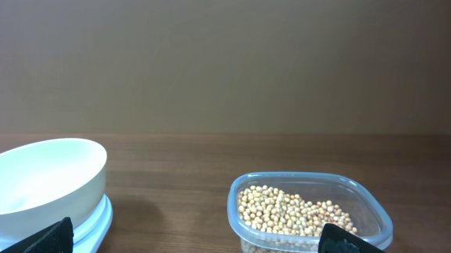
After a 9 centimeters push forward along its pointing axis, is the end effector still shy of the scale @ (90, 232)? yes
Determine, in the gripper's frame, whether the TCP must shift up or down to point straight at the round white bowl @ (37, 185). down
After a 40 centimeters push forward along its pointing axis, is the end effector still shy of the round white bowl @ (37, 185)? no
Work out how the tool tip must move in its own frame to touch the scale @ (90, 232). 13.2 centimeters to the left / 16.1 centimeters down / 16.5 centimeters forward
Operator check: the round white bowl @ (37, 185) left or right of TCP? left
